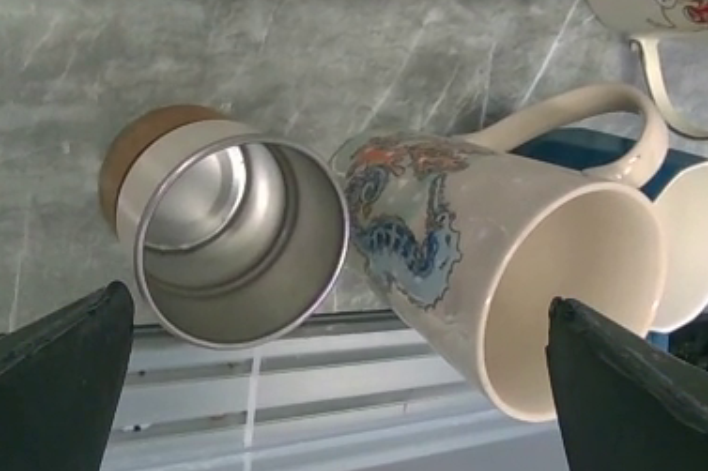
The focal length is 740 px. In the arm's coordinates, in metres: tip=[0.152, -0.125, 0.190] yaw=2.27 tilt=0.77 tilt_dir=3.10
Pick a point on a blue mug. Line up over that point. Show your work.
Blue mug: pixel (697, 196)
Where the gripper would land: (161, 173)
Offset right in the picture: about 0.237 m
Offset up in the picture: about -0.036 m
Picture right, in the arm's axes = (cos(yaw), sin(yaw)) = (cos(2.27), sin(2.27)) = (-0.644, 0.765)
Picture up, in the arm's axes = (-sin(yaw), cos(yaw)) = (-0.765, -0.644)
Move = offset right * picture right + offset up * picture up = 0.237 * (-0.644, 0.765) + (-0.036) * (-0.765, -0.644) = (-0.125, 0.204) m
Target = tip + move = (0.152, -0.125) + (-0.125, 0.204) = (0.027, 0.079) m
Distance to move = sqrt((-0.125)^2 + 0.204^2) = 0.239 m
Lined up before moving (within 0.02 m)? 0.239 >= 0.02, so no
